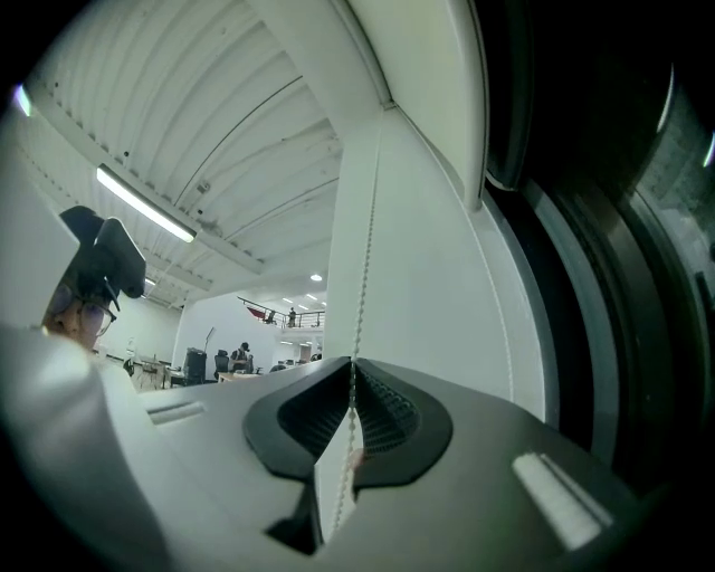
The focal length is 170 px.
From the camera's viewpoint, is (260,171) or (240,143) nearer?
(240,143)

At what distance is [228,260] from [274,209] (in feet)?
4.040

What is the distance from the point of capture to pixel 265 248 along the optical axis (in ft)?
6.101

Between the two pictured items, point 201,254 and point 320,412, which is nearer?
point 320,412

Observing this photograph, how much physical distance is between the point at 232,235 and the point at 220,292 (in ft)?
4.955

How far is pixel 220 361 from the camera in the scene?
3.048 meters

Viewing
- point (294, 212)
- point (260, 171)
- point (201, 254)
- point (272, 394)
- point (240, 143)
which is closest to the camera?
point (272, 394)

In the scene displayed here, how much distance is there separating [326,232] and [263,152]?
0.916m

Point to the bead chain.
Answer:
[366, 264]

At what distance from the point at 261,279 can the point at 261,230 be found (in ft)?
2.627

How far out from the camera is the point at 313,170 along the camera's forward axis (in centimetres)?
104.0

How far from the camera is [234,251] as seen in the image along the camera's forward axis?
5.748ft

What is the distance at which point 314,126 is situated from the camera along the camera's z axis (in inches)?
30.01

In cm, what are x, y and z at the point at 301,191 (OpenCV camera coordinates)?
(-44.4, -69.5, 120.4)

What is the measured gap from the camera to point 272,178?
1.070 m

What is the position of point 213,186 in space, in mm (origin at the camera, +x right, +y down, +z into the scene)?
(-1192, -779, 1037)

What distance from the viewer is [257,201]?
125.2cm

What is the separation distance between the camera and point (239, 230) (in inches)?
61.13
